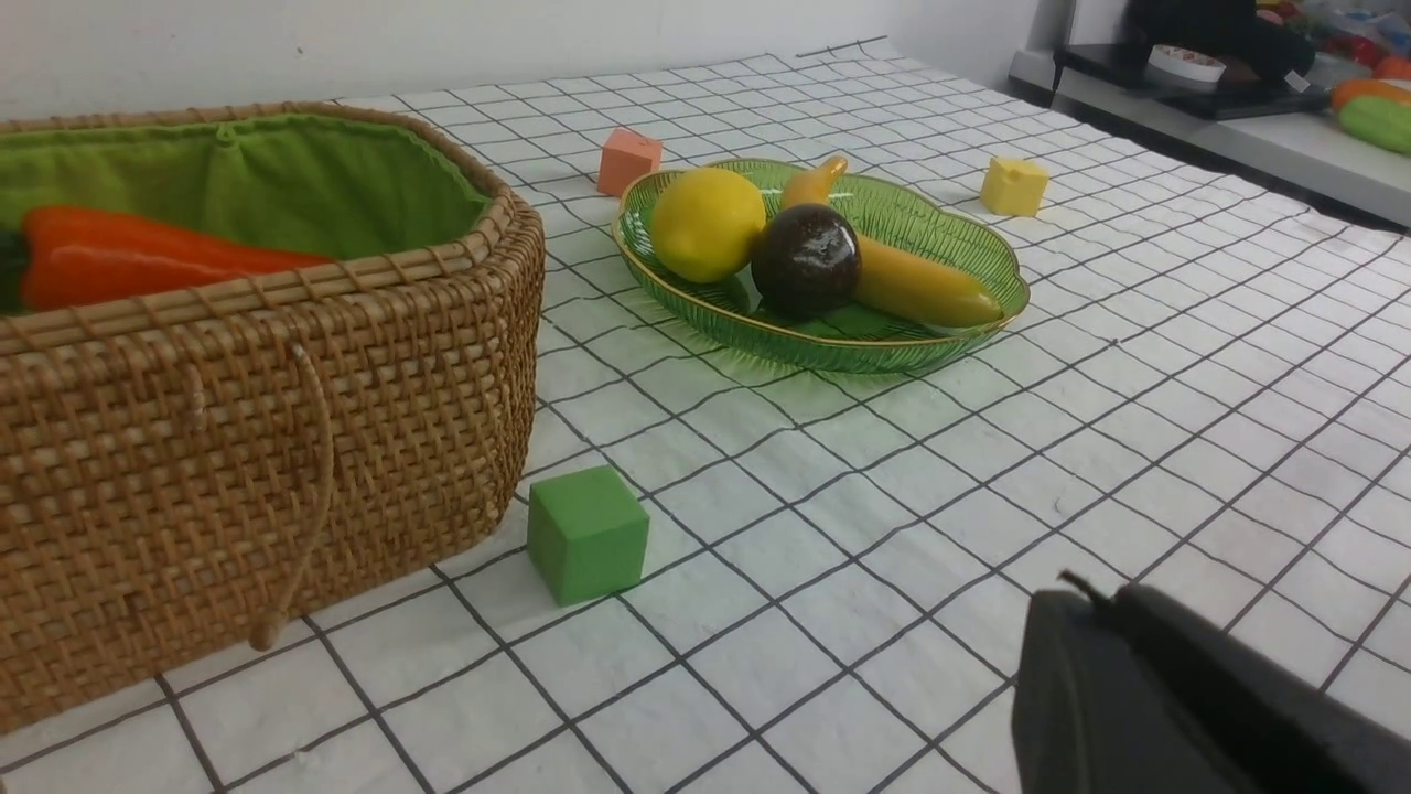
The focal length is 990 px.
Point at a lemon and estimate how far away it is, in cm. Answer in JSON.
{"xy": [708, 213], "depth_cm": 57.3}
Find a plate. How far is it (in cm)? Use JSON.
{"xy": [860, 340], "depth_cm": 57.5}
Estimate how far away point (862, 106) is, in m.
1.057
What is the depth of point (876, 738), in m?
0.355
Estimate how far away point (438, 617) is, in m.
0.371
